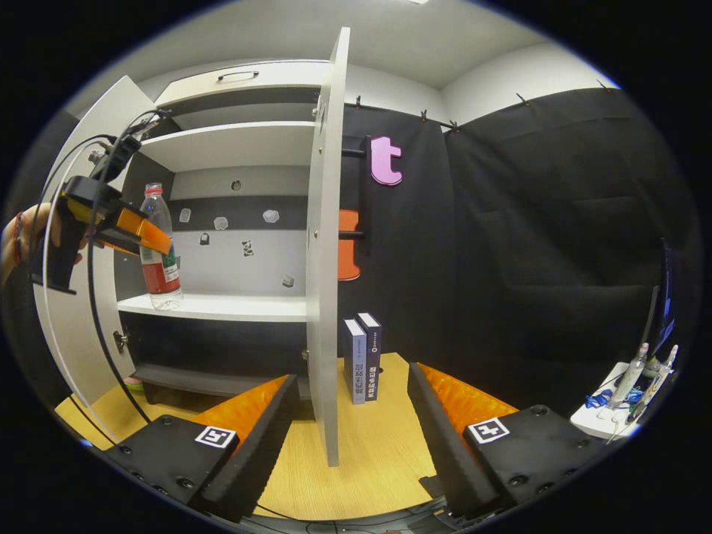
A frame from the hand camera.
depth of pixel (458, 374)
1044mm
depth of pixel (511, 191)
796mm
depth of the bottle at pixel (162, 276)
320mm
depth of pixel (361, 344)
563mm
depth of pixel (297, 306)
509mm
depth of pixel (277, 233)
696mm
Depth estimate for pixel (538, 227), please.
718mm
